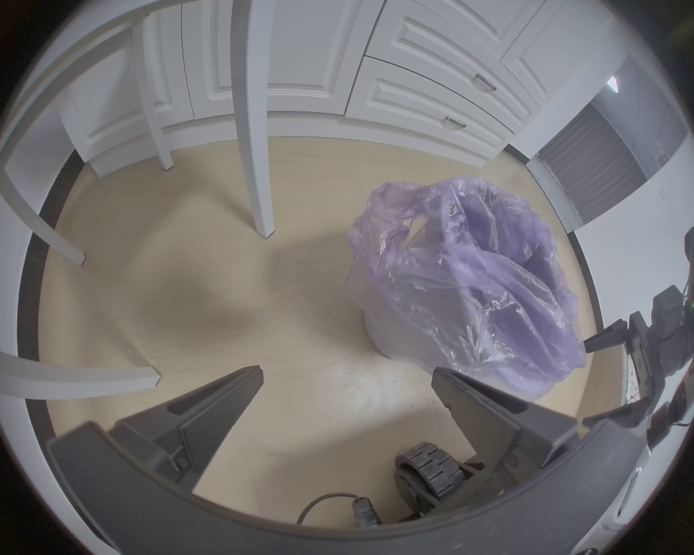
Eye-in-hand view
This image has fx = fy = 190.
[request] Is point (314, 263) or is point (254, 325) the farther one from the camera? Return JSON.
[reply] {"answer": "point (314, 263)"}
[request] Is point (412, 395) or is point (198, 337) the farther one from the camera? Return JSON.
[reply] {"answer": "point (412, 395)"}
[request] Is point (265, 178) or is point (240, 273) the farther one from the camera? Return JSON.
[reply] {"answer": "point (240, 273)"}
